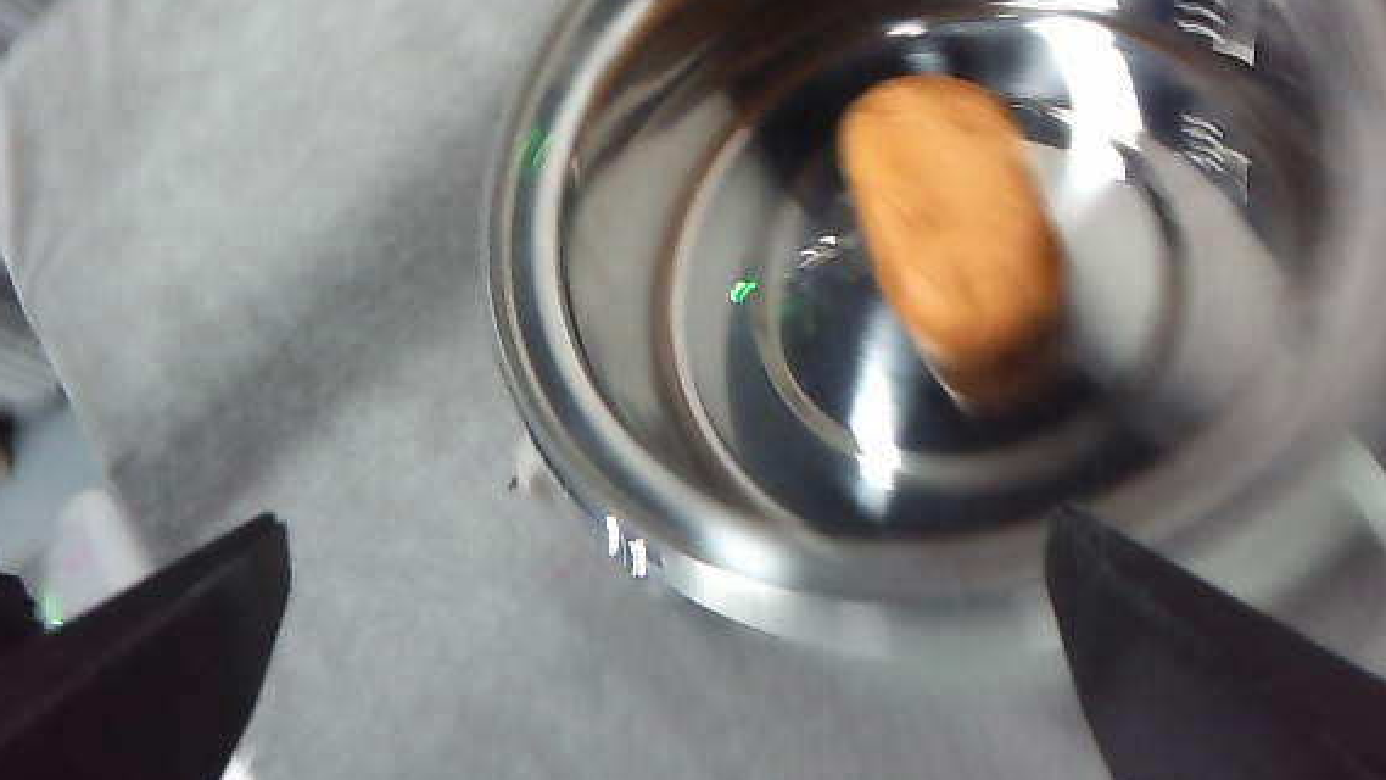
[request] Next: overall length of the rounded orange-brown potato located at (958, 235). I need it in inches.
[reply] Approximately 4.0 inches
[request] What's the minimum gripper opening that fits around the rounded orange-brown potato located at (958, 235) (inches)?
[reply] Approximately 1.9 inches
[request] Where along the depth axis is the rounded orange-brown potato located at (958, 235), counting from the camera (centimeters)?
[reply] Approximately 29.5 centimeters
